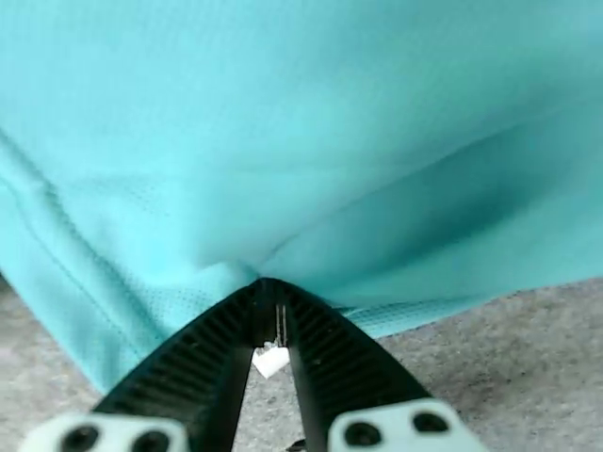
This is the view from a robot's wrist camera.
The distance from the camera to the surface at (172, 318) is 12.0 cm.
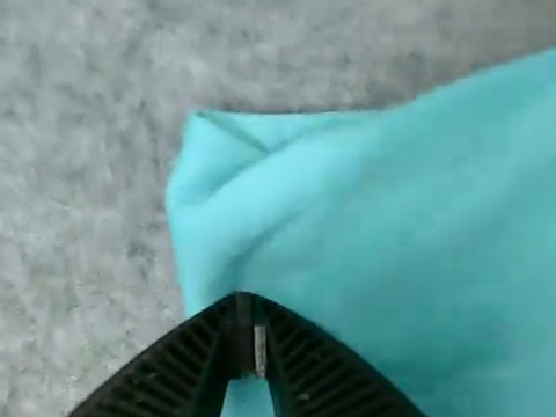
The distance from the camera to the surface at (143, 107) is 11.7 cm.
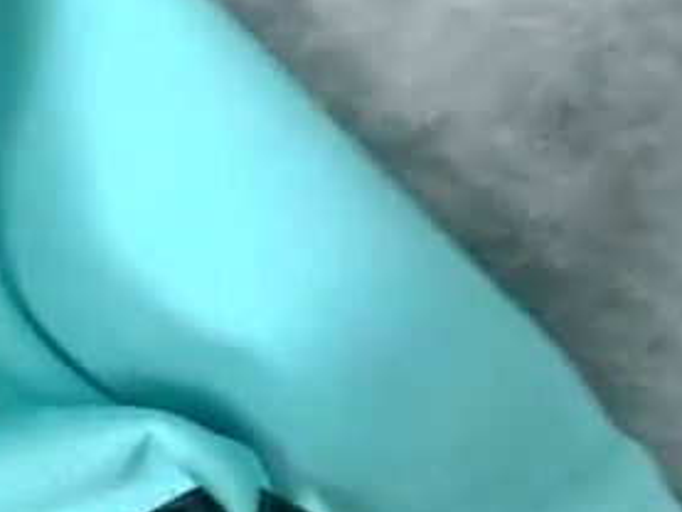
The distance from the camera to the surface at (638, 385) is 14.6 cm.
